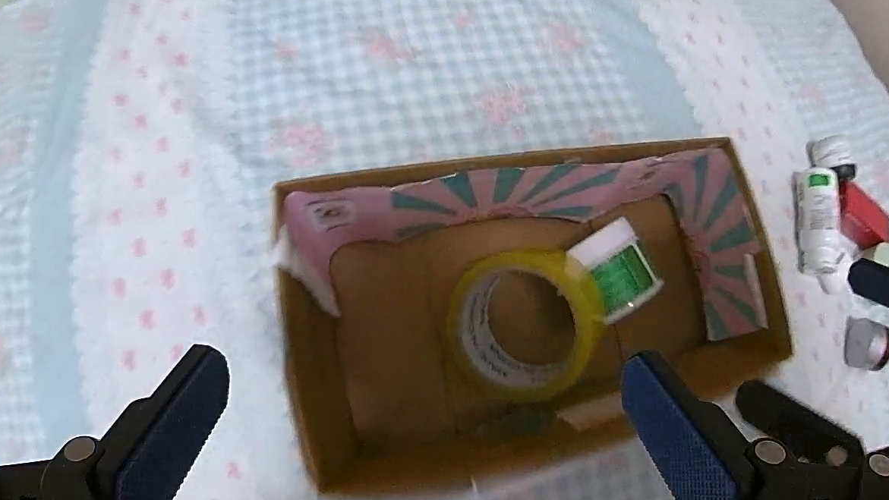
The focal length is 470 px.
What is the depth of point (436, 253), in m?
0.34
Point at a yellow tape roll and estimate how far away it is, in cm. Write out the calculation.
Location: (530, 382)
Edges: (459, 281), (591, 355)
Apparent span = √((591 - 459)² + (355 - 281)²) = 151 px
True span ≈ 9.5 cm
Depth = focal length × true span / apparent span = 470 × 9.5 / 151 = 29.6 cm
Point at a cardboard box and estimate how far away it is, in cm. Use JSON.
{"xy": [390, 416], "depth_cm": 30.3}
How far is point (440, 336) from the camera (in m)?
0.32
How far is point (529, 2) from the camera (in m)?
0.43
